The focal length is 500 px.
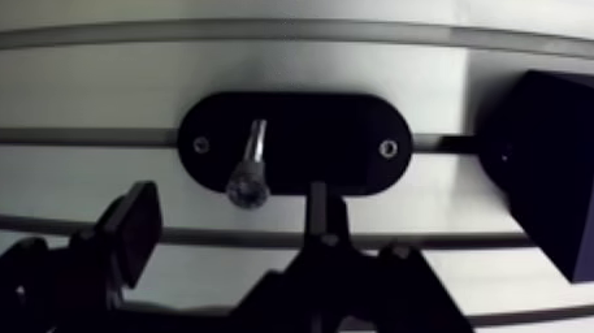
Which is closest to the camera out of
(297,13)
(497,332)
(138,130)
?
(297,13)

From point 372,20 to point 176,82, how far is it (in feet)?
0.302

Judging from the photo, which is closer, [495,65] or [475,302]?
[495,65]

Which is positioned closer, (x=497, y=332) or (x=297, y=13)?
(x=297, y=13)

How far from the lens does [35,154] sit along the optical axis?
0.765 ft

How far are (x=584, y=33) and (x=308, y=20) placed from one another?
0.438ft

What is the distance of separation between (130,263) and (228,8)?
12.0cm

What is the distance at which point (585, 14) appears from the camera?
0.203m

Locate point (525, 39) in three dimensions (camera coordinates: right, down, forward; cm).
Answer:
(10.9, -6.0, 21.4)

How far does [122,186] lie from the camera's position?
23.6 cm

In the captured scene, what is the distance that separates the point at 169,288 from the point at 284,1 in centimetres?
15.5

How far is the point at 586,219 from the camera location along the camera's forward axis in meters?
0.159

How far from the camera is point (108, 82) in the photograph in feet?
0.726

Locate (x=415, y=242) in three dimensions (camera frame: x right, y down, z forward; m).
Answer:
(0.060, 0.039, 0.247)

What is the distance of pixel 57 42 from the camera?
22.2 centimetres

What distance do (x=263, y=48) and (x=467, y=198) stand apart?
120 millimetres

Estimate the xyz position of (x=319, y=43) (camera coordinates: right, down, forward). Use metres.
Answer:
(0.009, -0.054, 0.214)

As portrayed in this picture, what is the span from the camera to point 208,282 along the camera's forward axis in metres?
0.250

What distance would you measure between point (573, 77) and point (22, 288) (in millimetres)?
220

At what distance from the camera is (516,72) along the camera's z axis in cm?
21.4

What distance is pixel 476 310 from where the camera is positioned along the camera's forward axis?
0.251 metres

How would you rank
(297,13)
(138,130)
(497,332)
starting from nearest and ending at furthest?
(297,13) → (138,130) → (497,332)

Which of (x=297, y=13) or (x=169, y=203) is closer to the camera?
(x=297, y=13)
